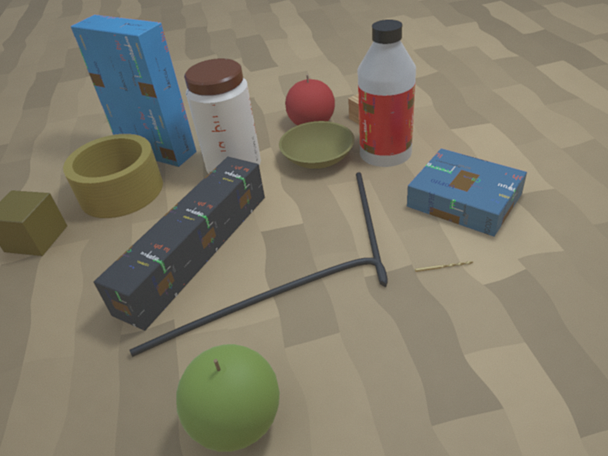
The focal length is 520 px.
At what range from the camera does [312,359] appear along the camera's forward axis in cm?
40.3

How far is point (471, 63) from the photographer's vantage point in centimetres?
75.8

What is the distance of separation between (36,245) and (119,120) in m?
0.188

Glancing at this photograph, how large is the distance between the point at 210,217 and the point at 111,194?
0.438 feet

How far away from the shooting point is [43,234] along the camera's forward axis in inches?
20.60

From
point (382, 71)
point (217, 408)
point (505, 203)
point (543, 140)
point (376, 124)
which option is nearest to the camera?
point (217, 408)

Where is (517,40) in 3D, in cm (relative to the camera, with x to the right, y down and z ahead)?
(33.2, -29.2, 80.2)

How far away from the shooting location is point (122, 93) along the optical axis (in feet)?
1.931

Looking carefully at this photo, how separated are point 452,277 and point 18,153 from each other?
1.906 ft

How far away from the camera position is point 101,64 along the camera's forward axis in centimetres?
57.4

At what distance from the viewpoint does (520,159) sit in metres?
0.571

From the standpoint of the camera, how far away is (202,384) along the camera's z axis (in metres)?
0.324

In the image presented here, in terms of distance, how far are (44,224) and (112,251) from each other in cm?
7.6

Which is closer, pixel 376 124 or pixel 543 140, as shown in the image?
pixel 376 124

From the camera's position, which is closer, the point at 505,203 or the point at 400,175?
the point at 505,203

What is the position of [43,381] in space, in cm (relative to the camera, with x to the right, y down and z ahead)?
(-20.9, 12.2, 41.2)

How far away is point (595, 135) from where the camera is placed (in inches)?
23.28

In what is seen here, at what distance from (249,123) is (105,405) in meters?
0.313

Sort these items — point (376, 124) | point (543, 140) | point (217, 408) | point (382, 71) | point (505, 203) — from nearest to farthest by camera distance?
1. point (217, 408)
2. point (505, 203)
3. point (382, 71)
4. point (376, 124)
5. point (543, 140)

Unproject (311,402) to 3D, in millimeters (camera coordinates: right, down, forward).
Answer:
(6, 127, 376)

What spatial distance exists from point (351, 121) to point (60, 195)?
36.6 cm

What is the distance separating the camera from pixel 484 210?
472 mm

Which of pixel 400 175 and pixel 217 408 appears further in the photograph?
pixel 400 175
